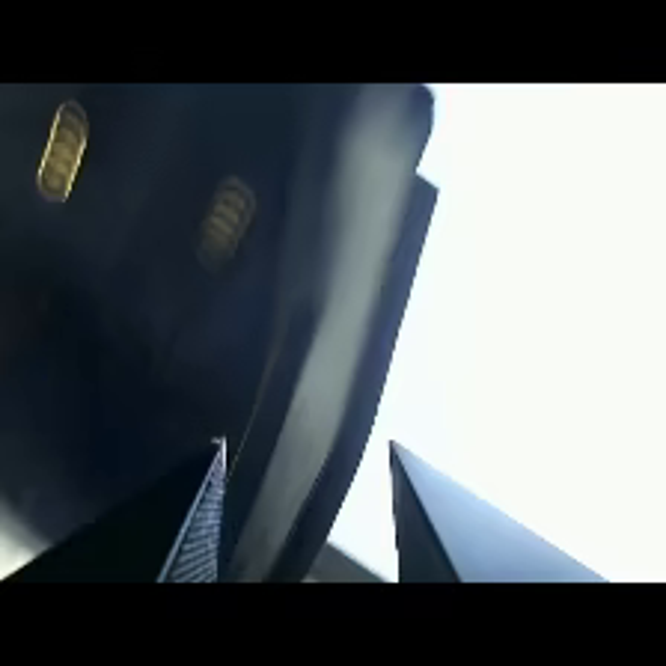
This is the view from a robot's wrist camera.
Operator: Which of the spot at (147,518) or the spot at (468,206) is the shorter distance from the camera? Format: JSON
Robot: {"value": "spot at (147,518)"}
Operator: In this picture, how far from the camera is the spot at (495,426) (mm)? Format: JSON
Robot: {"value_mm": 301}
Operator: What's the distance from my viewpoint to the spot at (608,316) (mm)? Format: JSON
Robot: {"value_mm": 274}
